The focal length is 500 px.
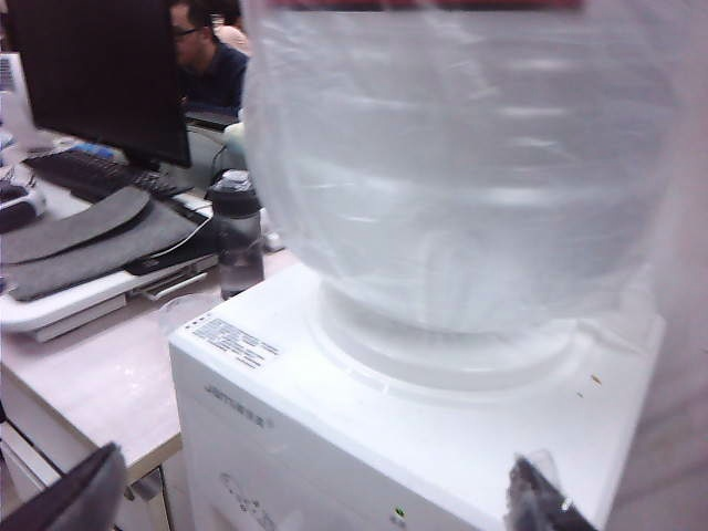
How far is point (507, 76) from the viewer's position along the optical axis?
0.21 m

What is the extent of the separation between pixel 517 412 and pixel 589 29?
8.29 inches

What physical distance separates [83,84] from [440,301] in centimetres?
103.5

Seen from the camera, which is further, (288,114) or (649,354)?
(649,354)

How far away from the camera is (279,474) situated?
1.080 feet

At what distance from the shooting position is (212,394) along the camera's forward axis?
352 mm

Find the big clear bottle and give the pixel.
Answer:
(464, 165)

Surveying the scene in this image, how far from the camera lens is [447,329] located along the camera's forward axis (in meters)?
0.31

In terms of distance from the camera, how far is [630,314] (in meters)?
0.39

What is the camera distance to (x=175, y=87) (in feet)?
2.88

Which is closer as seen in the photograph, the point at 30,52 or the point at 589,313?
the point at 589,313

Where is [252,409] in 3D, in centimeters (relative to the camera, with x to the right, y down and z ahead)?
(-7.0, 9.4, 32.6)

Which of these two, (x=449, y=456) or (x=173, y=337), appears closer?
(x=449, y=456)

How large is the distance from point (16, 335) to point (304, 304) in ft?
1.75

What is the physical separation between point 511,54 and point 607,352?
0.24 metres

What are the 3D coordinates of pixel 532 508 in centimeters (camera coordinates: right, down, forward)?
(2.9, 4.1, 8.4)

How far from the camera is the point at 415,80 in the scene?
22.1 cm

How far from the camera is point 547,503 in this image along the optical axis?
0.08m
